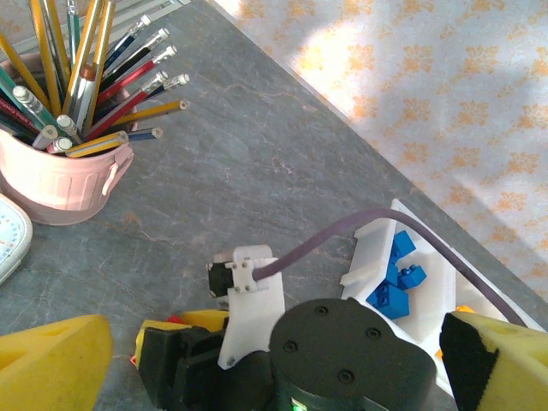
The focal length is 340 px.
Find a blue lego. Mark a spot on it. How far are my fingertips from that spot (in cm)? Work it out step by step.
Where the fingertips would meet: pixel (274, 330), depth ≈ 9.4 cm
Blue lego: pixel (409, 277), depth ≈ 47.5 cm
Forward = object depth - fingertip depth = 47.5 - 9.4 = 38.1 cm
Right of the fingertips ≈ 19.7 cm
Down from the fingertips ≈ 6.7 cm
Total distance = √(forward² + right² + down²) = √(38.1² + 19.7² + 6.7²) = 43.4 cm
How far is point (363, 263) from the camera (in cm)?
45.1
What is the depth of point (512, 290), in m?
0.720
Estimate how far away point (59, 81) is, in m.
0.250
